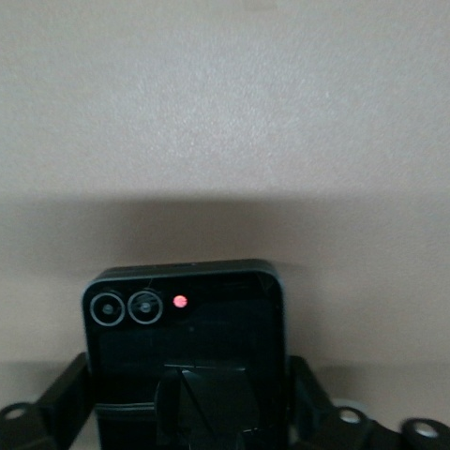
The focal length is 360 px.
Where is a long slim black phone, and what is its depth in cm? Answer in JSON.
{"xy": [186, 337], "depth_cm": 12.6}
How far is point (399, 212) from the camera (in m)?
0.13
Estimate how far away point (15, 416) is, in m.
0.10
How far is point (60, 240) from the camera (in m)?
0.14
